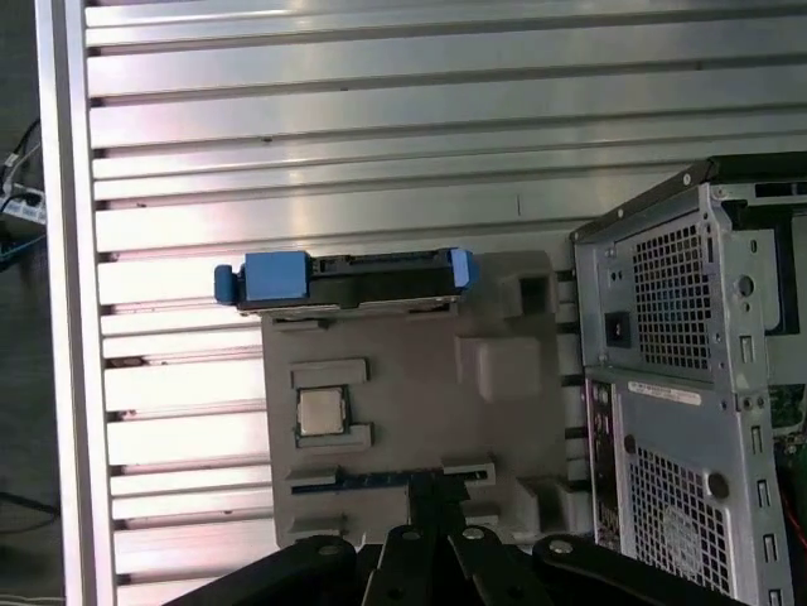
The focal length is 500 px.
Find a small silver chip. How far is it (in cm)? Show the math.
Location: (320, 407)
Endpoints: (298, 411), (344, 411)
Size in pixels = 344 − 298 = 46 px
True size ≈ 3.3 cm
Depth = focal length × true size ÷ size in pixels = 500 × 3.3 ÷ 46 = 35.9 cm
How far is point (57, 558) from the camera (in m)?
1.183
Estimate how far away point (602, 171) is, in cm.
38.9
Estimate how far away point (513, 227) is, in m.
0.385
